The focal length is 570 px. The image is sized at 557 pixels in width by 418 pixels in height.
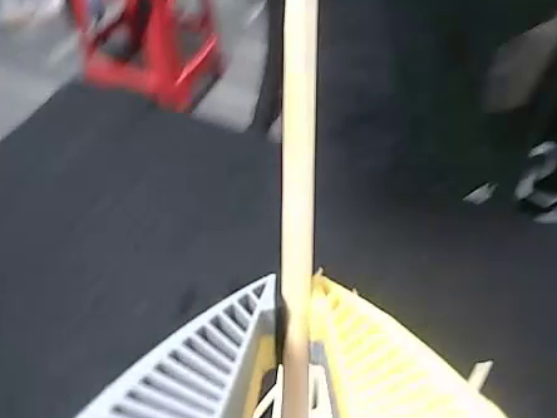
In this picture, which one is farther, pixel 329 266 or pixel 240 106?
pixel 240 106

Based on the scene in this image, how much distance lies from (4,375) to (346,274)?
0.891 feet

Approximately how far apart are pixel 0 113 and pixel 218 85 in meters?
0.62

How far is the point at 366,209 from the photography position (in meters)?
0.53

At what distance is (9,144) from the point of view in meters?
0.59

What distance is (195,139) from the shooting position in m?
0.59

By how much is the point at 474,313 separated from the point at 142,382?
0.41 meters

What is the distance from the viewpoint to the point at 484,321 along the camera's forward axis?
1.498 feet

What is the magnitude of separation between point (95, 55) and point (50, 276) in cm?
121.6

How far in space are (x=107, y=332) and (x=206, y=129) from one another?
0.23 meters

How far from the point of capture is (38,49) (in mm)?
1815

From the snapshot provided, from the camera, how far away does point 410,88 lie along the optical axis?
2.181 feet

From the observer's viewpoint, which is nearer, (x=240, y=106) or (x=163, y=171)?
(x=163, y=171)

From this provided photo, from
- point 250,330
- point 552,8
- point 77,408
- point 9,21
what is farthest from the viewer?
point 9,21

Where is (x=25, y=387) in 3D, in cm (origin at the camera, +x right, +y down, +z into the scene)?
(-18.2, 12.8, 43.2)

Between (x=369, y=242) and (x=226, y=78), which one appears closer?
(x=369, y=242)

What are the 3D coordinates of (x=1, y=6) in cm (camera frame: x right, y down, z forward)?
(-89.5, -65.6, 189.3)

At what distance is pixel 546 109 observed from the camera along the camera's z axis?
72.3cm

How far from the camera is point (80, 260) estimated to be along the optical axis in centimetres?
50.2

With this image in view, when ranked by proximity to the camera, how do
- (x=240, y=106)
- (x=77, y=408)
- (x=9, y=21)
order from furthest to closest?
(x=9, y=21) > (x=240, y=106) > (x=77, y=408)

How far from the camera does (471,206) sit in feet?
1.75

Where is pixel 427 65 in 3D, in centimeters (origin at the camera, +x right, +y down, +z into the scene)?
(16.7, -16.1, 63.0)

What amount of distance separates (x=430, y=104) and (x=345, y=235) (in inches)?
10.29
